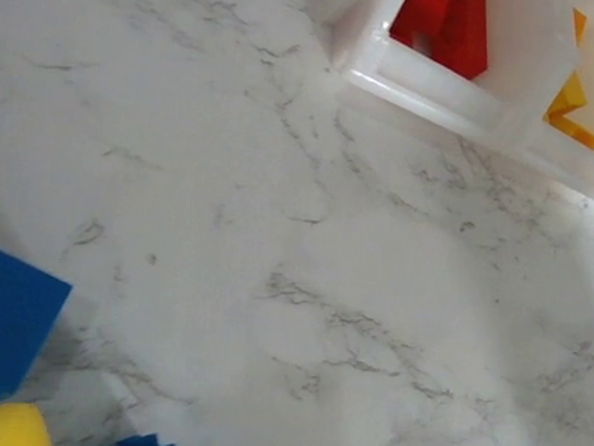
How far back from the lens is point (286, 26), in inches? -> I'd estimate 13.0in.
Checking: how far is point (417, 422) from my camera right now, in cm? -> Close to 29.6cm.
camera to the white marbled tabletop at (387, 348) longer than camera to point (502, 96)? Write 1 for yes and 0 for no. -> 0
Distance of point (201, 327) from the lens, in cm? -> Roughly 25.0cm.
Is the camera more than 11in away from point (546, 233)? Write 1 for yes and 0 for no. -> 1
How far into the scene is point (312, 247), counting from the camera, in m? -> Estimated at 0.294m.
